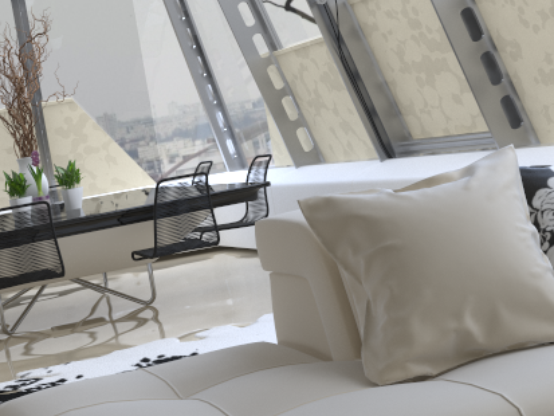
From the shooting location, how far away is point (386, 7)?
8162 millimetres

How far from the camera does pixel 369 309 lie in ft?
10.1

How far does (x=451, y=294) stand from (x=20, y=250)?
5093 mm

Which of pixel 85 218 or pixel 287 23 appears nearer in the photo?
pixel 85 218

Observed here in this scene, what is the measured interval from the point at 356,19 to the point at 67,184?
7.95 feet

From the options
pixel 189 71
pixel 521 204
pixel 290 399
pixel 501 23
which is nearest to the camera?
pixel 290 399

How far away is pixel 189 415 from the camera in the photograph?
113 inches

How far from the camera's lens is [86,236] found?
7746 millimetres

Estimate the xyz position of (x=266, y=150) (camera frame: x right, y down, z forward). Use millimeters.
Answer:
(-105, -551, 11470)

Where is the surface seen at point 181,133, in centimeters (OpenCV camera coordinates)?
(-96, -75, 1194)

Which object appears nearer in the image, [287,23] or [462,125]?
[462,125]

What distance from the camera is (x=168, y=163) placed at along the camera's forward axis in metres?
12.0

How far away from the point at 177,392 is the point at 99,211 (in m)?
4.54

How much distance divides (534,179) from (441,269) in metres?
0.48

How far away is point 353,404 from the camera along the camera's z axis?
8.82 ft

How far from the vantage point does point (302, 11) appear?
942cm

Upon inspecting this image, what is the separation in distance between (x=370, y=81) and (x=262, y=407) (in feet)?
19.7

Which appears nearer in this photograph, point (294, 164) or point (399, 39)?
point (399, 39)

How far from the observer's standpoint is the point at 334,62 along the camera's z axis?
8.68 m

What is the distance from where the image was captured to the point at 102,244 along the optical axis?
789cm

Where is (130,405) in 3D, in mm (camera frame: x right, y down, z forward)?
(-372, 499, 3042)

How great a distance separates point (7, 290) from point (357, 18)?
314cm

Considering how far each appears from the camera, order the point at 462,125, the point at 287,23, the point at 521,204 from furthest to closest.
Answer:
the point at 287,23 > the point at 462,125 > the point at 521,204
